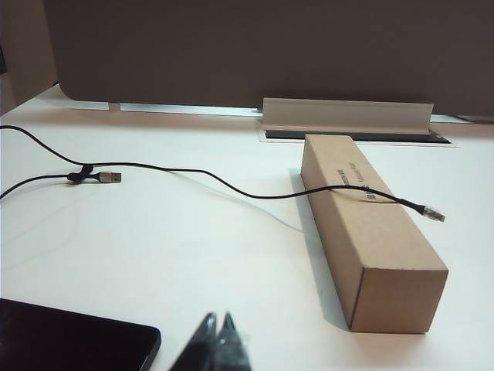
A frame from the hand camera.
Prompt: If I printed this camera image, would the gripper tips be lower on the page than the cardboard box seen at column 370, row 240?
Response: Yes.

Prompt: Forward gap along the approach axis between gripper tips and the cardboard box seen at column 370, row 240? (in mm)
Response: 169 mm in the pointing direction.

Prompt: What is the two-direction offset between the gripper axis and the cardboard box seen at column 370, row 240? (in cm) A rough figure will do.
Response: To center the cardboard box seen at column 370, row 240 on the tool axis, the gripper moves 10 cm right and 10 cm down.

